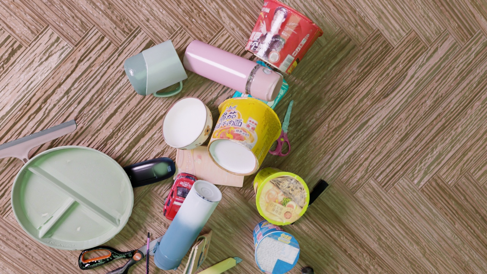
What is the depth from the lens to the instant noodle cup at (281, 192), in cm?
76.4
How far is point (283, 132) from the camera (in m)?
0.793
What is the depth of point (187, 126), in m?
0.704
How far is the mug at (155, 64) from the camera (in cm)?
71.5
